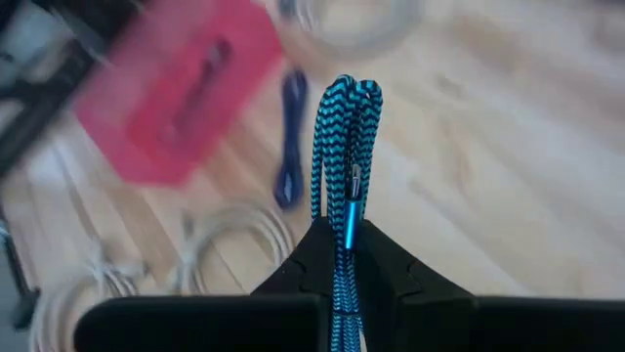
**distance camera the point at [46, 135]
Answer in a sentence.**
The z-distance from the camera to the point at [46, 135] is 21.8 inches.

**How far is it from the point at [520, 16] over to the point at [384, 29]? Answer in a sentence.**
The point at [520, 16] and the point at [384, 29] sit about 5.3 inches from each other.

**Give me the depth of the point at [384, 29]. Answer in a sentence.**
The z-distance from the camera to the point at [384, 29] is 14.3 inches.

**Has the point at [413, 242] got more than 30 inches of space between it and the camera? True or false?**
False.

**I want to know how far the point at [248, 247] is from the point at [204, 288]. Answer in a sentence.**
The distance of the point at [248, 247] from the point at [204, 288] is about 2.8 inches.

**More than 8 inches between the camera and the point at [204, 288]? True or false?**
True.

